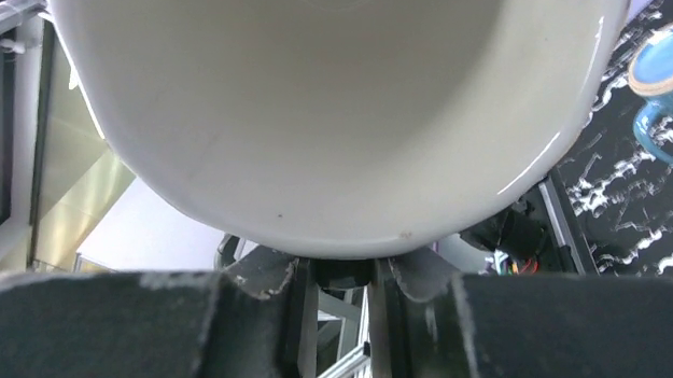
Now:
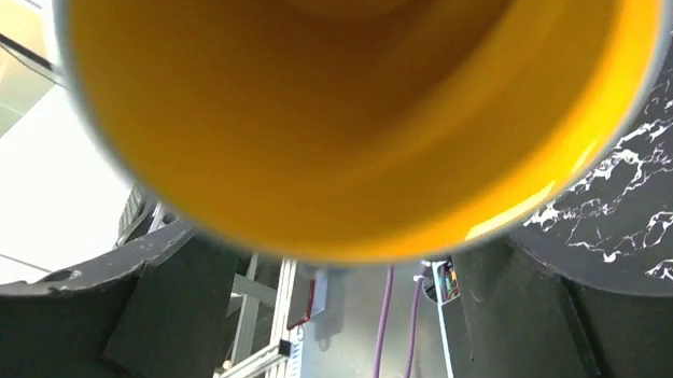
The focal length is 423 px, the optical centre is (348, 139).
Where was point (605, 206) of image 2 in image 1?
[652, 187]
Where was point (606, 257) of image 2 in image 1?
[653, 235]
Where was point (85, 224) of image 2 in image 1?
[199, 253]
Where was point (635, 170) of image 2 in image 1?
out of view
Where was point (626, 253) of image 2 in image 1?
[671, 230]
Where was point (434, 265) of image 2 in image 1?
[497, 261]
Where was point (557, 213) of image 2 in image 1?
[606, 199]
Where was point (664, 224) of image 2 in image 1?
out of view
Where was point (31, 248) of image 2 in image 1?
hidden
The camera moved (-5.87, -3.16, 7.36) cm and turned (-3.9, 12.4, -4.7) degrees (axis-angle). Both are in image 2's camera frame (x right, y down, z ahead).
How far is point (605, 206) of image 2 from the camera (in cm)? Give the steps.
Same point in image 1: (652, 187)
Lens distortion: small
With the camera's turn undone = (652, 187) rotated by (3.9, -12.4, 4.7) degrees = (526, 172)
Disparity in x = 526 - 605 = -79 px
Pixels from centre = 526 - 348 = 178 px
Depth = (focal length * move right - pixels from centre * move ahead) / disparity = (423 * (-5.87) - 178 * 7.36) / (-79) = (-2483.01 - 1310.08) / (-79) = -3793.09 / (-79) = 48.0 cm
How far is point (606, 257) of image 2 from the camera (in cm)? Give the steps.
Same point in image 1: (653, 235)
Lens distortion: small
With the camera's turn undone = (653, 235) rotated by (3.9, -12.4, 4.7) degrees = (522, 214)
Disparity in x = 522 - 606 = -84 px
Pixels from centre = 522 - 348 = 174 px
Depth = (focal length * move right - pixels from centre * move ahead) / disparity = (423 * (-5.87) - 174 * 7.36) / (-84) = (-2483.01 - 1280.64) / (-84) = -3763.65 / (-84) = 44.8 cm
